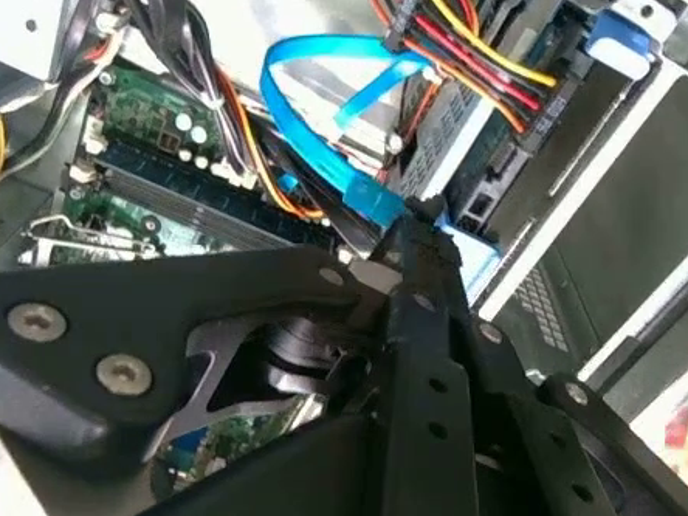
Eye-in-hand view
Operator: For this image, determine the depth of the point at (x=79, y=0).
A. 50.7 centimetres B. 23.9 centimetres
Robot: B
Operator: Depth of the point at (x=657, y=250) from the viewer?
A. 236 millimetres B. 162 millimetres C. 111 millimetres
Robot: A
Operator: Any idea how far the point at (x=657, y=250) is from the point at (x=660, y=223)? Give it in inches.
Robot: 0.4 inches
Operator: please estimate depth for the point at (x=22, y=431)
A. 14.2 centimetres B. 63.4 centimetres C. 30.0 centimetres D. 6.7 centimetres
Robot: D
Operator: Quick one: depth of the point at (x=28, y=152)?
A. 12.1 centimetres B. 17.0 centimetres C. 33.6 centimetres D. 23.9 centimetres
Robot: C
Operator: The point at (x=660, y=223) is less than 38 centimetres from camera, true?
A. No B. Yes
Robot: B
